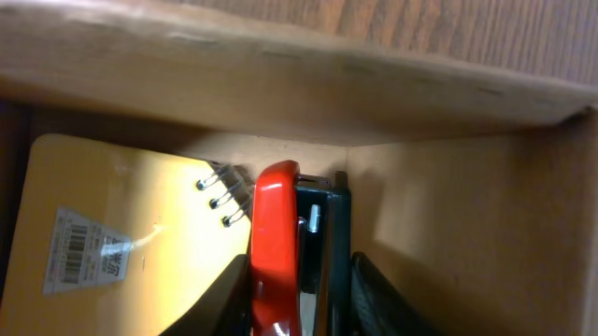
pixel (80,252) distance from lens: 110 mm
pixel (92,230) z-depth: 110 mm
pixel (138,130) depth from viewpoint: 122 mm
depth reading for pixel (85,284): 111 mm
